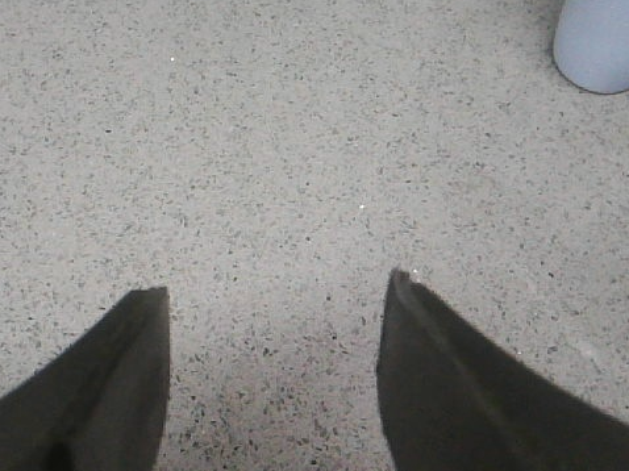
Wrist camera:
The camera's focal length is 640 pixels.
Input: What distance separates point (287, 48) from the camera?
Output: Roughly 38.5cm.
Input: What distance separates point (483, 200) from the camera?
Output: Roughly 35.4cm.
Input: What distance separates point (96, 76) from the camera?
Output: Roughly 36.7cm.
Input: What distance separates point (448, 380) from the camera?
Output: Roughly 9.1cm.
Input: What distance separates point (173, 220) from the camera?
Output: Roughly 33.6cm.
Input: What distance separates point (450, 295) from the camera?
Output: Roughly 33.2cm.
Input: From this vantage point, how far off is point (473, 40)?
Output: Roughly 39.8cm.
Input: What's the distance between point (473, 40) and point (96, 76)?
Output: Roughly 23.0cm.
